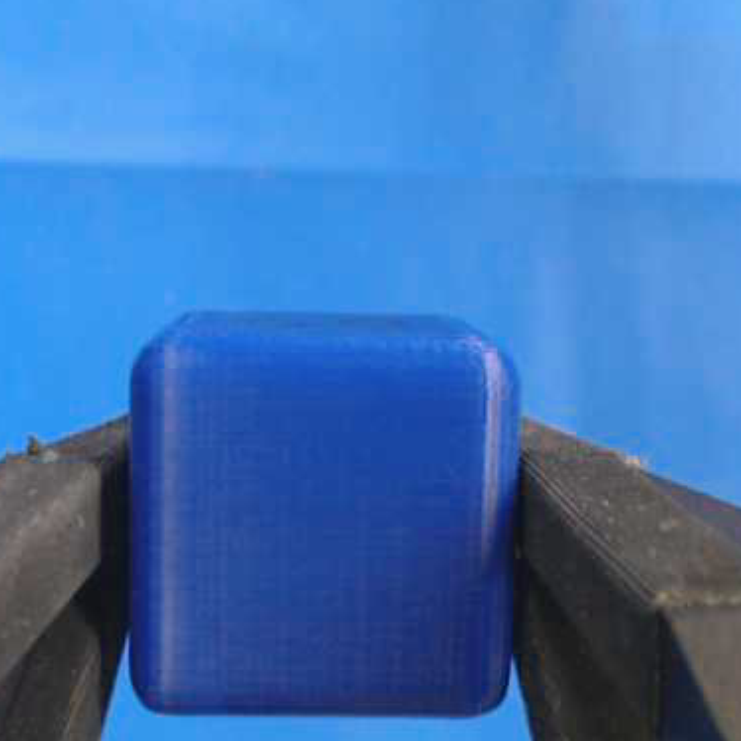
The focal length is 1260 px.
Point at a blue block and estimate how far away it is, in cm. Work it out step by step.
Position in the image: (317, 514)
Endpoints: (130, 513), (511, 515)
Size in pixels = √((511 − 130)² + (515 − 513)²) = 381 px
Actual size ≈ 4.0 cm
Depth = focal length × actual size / size in pixels = 1260 × 4.0 / 381 = 13.2 cm
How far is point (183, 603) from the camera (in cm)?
13.3
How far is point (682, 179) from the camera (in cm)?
37.6
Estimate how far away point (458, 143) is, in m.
0.371
